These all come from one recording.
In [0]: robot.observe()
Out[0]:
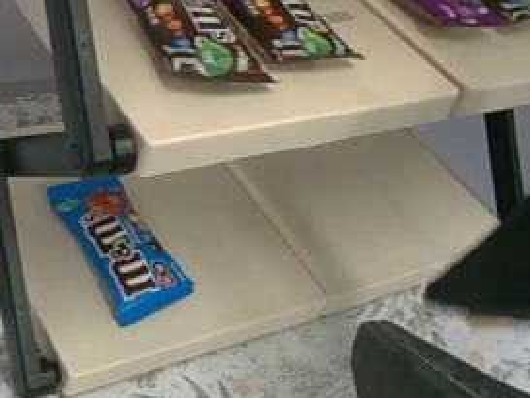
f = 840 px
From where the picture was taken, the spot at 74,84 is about 39.9 centimeters away.
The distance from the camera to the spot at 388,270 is 72.2 centimeters.
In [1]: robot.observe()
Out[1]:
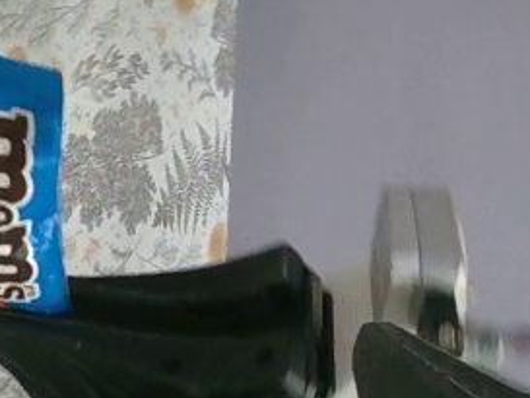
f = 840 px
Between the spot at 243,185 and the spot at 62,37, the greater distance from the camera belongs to the spot at 243,185.
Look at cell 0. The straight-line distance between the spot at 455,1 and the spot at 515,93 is 7.7 centimeters.
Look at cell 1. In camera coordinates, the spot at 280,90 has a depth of 85.9 centimeters.
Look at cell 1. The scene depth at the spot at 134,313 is 30.8 centimeters.
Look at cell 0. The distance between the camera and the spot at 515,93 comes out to 58.0 centimeters.
